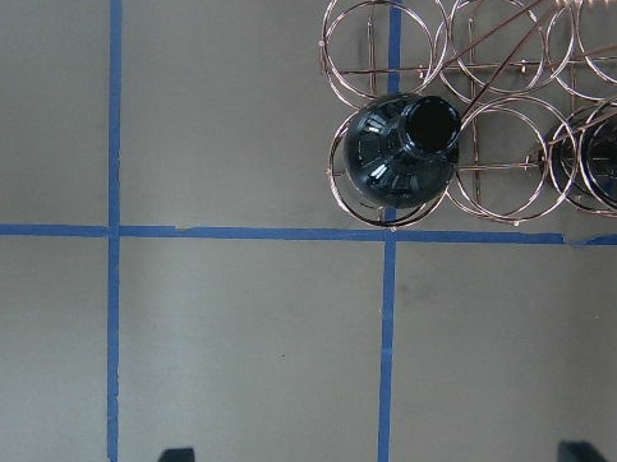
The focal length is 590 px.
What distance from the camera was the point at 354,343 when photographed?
0.521 metres

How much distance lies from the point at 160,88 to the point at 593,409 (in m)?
0.476

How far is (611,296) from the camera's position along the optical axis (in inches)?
20.08

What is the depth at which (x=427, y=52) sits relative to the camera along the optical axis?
508 mm

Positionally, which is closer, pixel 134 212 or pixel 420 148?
pixel 420 148

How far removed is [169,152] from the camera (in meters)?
0.520

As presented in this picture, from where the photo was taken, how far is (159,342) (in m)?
0.529

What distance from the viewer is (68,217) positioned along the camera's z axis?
52.6cm

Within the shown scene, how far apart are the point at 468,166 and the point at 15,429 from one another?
465 mm

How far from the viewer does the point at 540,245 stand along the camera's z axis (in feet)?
1.675

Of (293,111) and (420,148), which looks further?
(293,111)

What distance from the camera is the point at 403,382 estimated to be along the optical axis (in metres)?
0.521

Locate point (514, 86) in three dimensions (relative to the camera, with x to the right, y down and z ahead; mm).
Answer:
(178, -126, 505)

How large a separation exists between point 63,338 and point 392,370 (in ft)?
0.964

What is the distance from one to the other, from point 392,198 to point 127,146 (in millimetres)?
271

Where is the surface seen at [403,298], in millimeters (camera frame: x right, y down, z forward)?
(83, 59, 518)

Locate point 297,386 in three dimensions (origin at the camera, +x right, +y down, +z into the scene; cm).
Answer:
(-1.0, 13.8, 52.5)

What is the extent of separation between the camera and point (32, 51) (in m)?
0.520

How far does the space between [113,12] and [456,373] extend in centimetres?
43.5
